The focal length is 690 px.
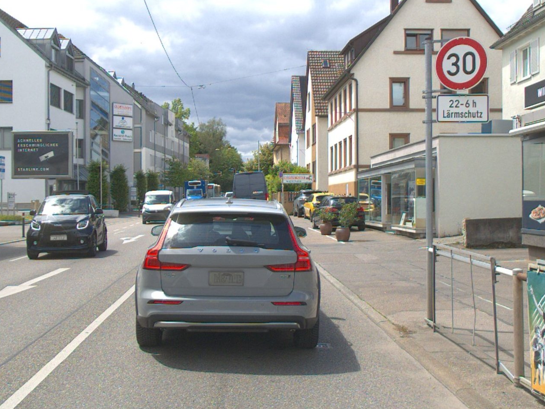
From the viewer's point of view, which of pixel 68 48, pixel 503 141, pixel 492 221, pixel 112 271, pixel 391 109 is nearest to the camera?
pixel 112 271

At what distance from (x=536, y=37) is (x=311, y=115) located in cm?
2965

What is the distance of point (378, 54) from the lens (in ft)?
123

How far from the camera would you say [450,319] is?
27.9ft

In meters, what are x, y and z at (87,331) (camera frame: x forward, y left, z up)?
(7.78, 2.08, -1.36)

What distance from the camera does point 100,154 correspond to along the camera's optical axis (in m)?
59.9

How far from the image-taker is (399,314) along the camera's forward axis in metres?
9.00

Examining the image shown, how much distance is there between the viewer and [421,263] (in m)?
15.5

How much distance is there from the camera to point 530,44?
29.4 metres

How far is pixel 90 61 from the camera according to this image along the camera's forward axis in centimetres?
5931

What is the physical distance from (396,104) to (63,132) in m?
27.7

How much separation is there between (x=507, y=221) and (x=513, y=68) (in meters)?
13.7

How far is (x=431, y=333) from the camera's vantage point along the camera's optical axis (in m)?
7.71

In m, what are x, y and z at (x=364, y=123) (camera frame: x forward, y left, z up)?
(37.36, -4.95, 4.13)

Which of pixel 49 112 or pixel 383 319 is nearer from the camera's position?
pixel 383 319

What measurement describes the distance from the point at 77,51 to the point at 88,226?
46.0m

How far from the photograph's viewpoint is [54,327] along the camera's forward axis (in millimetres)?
7997

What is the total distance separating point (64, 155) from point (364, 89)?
19115 millimetres

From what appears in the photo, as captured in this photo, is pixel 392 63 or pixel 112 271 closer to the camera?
pixel 112 271

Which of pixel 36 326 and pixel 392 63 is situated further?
pixel 392 63

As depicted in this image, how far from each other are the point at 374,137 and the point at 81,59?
105ft

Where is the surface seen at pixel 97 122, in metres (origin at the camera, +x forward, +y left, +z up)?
(64.65, 16.44, 7.32)

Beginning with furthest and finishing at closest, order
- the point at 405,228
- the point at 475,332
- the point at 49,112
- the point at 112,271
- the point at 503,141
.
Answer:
the point at 49,112 > the point at 405,228 > the point at 503,141 > the point at 112,271 > the point at 475,332
